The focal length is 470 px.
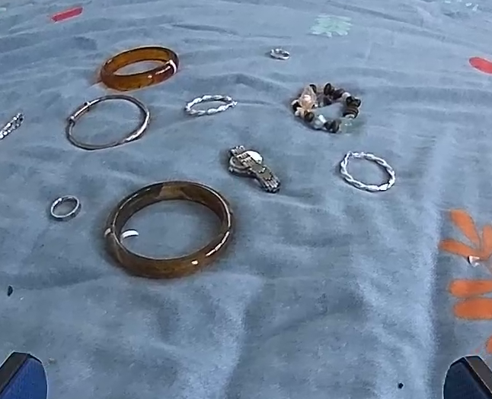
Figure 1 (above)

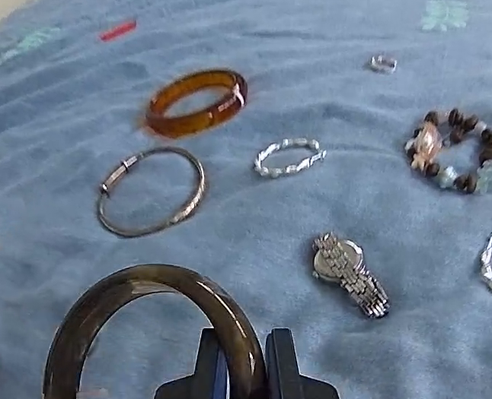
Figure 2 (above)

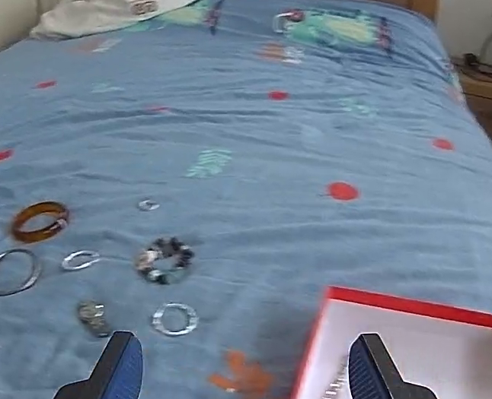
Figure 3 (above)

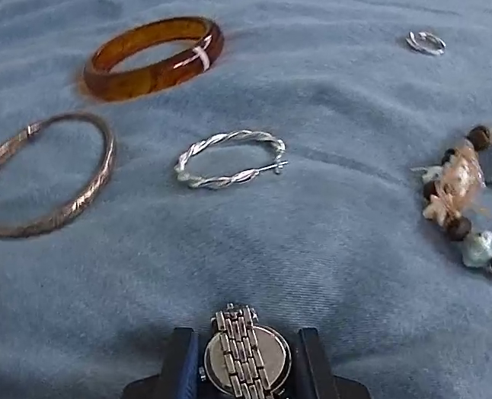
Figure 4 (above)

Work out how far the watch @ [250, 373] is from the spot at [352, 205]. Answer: 63 mm
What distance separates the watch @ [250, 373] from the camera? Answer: 106 mm
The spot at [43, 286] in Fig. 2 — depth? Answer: 235 mm
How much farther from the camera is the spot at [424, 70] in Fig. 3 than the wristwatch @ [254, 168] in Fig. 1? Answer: 976 mm
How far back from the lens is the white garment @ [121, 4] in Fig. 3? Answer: 1488 mm
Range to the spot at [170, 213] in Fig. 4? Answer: 152 mm
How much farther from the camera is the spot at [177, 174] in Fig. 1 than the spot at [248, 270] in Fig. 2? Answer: 99 mm
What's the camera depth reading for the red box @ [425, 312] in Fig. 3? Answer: 404 mm
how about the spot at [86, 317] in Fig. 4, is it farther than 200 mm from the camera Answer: No
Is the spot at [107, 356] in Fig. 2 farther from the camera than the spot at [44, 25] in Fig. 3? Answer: No
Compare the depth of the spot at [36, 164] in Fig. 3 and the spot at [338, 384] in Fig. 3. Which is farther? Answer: The spot at [36, 164] in Fig. 3
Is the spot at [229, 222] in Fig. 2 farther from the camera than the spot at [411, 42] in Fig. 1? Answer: No
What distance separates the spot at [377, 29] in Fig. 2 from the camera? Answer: 394 mm
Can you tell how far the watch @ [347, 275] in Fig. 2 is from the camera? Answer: 197 mm
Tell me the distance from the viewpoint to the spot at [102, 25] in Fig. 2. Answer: 536 mm
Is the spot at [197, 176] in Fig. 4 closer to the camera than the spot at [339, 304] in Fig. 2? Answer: Yes
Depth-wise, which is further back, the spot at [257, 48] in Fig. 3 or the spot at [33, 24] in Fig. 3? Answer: The spot at [33, 24] in Fig. 3
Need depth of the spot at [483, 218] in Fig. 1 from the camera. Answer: 288 mm
